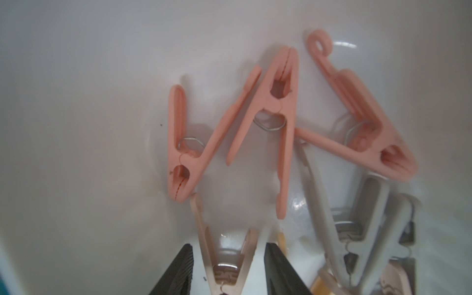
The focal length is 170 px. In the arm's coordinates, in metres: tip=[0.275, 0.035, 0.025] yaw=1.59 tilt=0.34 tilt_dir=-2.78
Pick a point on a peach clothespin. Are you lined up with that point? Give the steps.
Peach clothespin: pixel (244, 260)
Where the gripper would land: (232, 237)
Error right in the image ~ 0.009 m
Error up in the image ~ -0.011 m
Image right, in the arm's axes = (cos(yaw), sin(yaw)) = (cos(1.59), sin(1.59)) = (-0.019, 1.000)
Image up, in the arm's axes = (-sin(yaw), cos(yaw)) = (-1.000, -0.019)
Move = error right * image right + error up * image up = 0.009 * (-0.019, 1.000) + (-0.011) * (-1.000, -0.019) = (0.011, 0.009) m
Goal = tip + move = (0.275, 0.035) + (0.011, 0.009) = (0.286, 0.044) m
Distance to move = sqrt(0.011**2 + 0.009**2) = 0.014 m
Lined up (within 0.02 m)? 0.014 < 0.02, so yes
